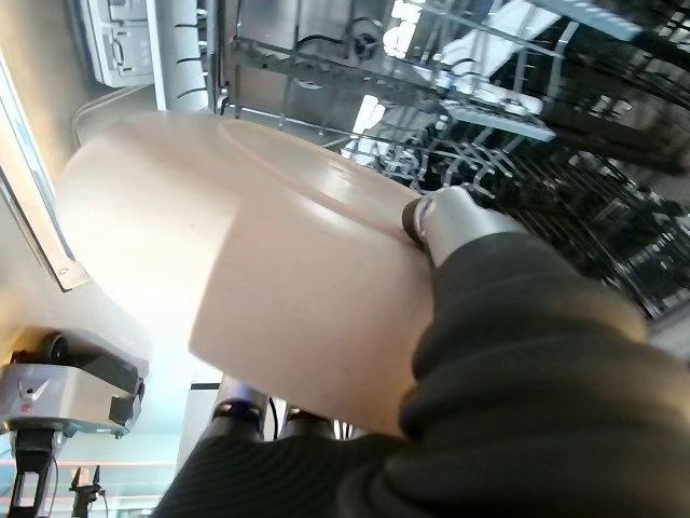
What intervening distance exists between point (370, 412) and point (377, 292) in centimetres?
3.0

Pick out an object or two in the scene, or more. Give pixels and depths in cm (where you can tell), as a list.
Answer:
- plate (259, 270): 8.3 cm
- rack (518, 120)

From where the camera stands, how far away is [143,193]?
0.089m

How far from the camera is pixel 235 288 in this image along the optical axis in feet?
0.272

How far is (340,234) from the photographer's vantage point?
0.091 meters

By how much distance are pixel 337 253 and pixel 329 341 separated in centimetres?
2.3

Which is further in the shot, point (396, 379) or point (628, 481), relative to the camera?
point (396, 379)

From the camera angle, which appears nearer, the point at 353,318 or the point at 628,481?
the point at 628,481

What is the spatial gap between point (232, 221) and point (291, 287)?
0.078 ft

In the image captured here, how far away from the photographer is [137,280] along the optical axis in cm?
8.8

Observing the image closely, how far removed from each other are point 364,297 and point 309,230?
0.93 inches

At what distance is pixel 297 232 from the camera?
0.088 meters

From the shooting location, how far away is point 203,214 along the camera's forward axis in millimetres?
86

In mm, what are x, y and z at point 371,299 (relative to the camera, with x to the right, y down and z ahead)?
(9, 10, 83)

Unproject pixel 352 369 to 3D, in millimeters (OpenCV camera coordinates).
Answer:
(4, 27, 81)

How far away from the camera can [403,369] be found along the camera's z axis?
0.081 meters

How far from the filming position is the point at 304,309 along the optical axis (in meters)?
0.082
